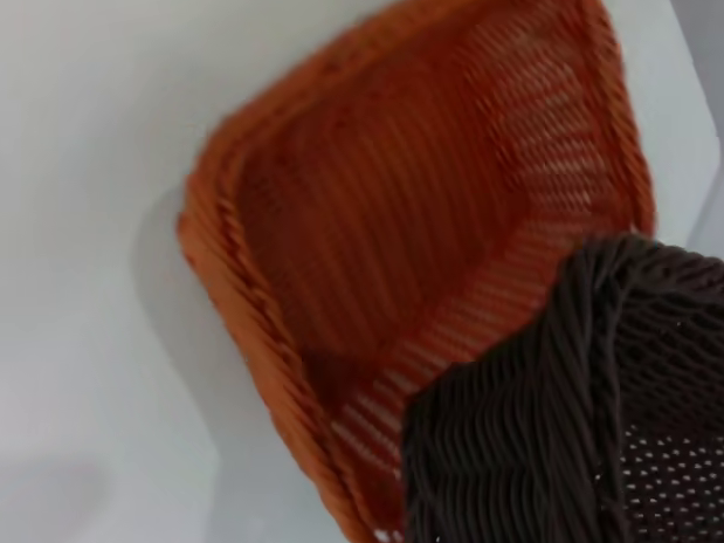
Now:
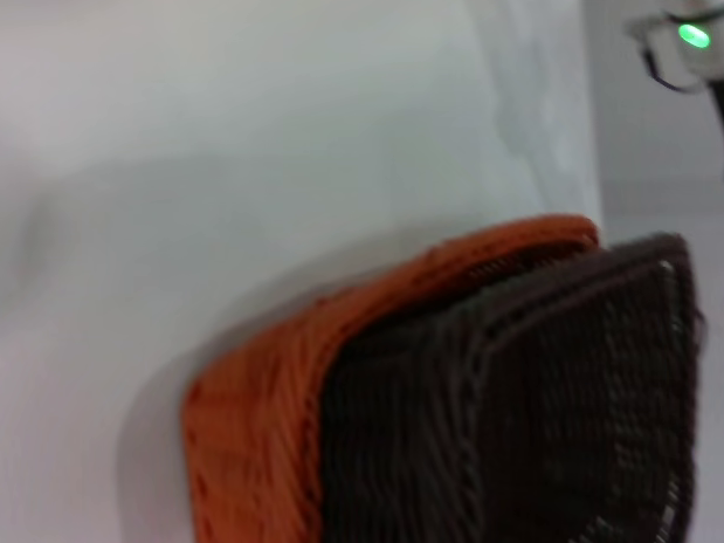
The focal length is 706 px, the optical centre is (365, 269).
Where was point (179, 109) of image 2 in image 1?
out of view
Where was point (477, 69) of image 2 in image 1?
out of view
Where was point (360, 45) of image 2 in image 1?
out of view
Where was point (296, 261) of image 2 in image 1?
[252, 92]
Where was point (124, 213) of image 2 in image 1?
[45, 87]
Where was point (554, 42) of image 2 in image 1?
out of view
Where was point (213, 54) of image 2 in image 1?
out of view
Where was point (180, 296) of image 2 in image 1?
[132, 152]
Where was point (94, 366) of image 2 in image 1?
[65, 230]
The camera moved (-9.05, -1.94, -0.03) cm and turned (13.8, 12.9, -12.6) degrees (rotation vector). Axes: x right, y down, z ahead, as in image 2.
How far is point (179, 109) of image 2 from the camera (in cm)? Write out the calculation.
In image 1: out of view, so can't triangulate
Depth by eye ≈ 28.8 cm
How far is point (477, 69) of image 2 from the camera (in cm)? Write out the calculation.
In image 1: out of view, so can't triangulate
Depth by eye ≈ 48.1 cm
